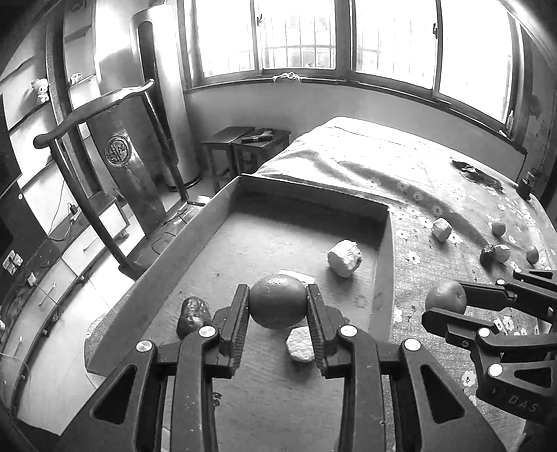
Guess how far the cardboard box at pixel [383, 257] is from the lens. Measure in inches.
8.3
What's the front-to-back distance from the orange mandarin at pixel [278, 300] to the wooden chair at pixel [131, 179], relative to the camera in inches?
17.2
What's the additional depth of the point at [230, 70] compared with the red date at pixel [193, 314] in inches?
51.2
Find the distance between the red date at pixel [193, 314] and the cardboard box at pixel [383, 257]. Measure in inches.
7.7
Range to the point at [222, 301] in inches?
7.5
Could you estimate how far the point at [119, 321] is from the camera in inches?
5.3
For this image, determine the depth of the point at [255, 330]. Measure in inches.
6.7
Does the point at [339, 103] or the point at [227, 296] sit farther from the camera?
point at [339, 103]
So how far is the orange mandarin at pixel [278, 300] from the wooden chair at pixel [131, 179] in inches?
26.2
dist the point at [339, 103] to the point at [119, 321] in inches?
56.8
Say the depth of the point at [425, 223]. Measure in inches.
10.8
